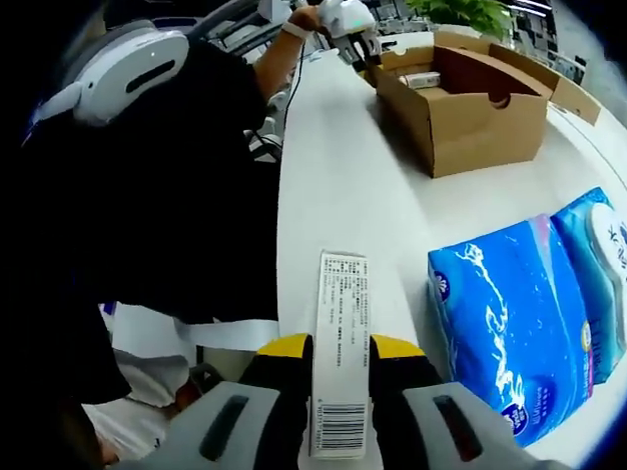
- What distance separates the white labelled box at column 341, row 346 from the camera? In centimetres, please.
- 8.8 centimetres
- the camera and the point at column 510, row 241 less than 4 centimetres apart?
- No
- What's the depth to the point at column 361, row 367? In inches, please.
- 3.2 inches
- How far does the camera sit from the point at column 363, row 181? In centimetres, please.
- 23.4 centimetres
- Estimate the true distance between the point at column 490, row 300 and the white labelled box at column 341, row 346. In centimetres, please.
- 7.8 centimetres
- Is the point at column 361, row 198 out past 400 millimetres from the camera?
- No
